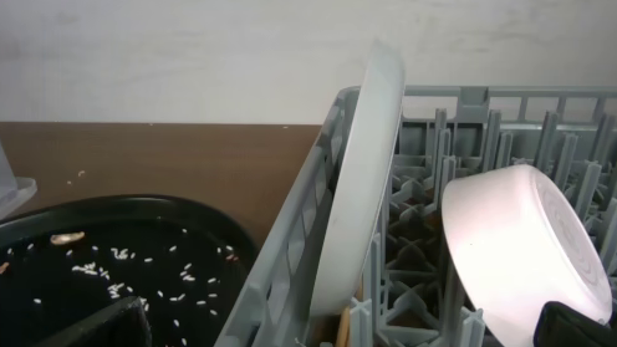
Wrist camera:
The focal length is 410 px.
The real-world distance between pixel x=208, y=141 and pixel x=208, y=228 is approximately 25 centimeters.
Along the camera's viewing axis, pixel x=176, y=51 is 64 centimeters out.
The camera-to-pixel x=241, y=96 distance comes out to 66 centimeters.
